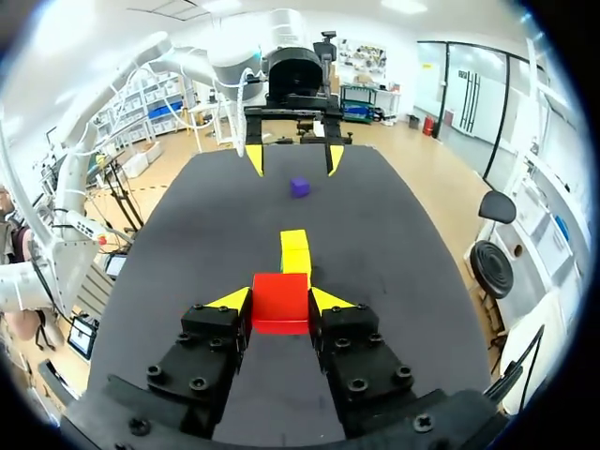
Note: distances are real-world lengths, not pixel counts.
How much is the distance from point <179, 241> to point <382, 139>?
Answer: 329.9cm
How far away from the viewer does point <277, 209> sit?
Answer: 41.5cm
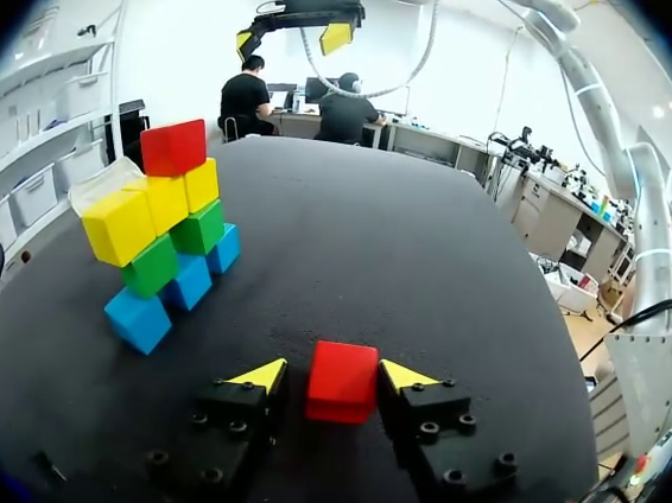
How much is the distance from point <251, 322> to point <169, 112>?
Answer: 251.0cm
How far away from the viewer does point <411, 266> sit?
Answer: 22.3cm
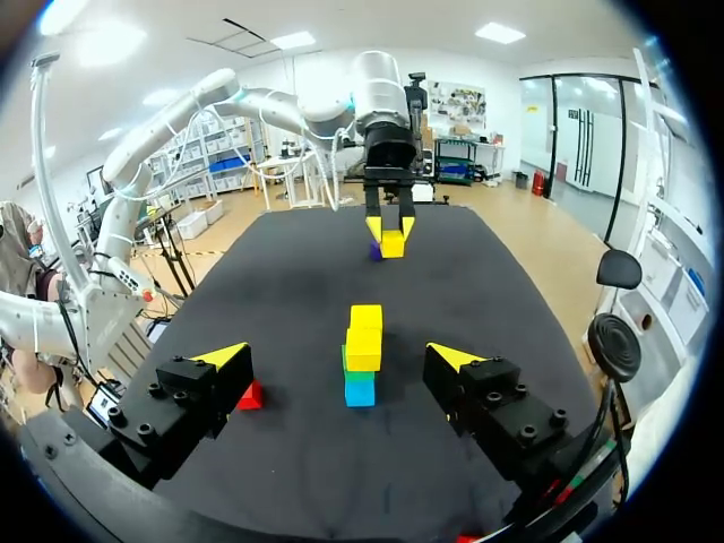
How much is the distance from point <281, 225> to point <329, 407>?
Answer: 52.5cm
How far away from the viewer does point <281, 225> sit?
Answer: 65.0cm
